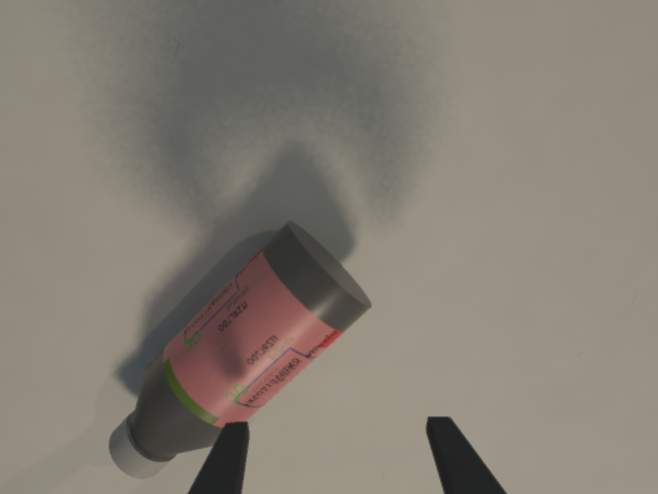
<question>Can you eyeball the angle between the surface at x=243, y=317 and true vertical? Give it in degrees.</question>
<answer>46</answer>
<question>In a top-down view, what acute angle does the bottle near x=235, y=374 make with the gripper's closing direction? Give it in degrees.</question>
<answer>43</answer>
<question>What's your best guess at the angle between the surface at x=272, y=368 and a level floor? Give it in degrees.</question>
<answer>10</answer>
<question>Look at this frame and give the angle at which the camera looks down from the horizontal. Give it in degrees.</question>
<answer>67</answer>
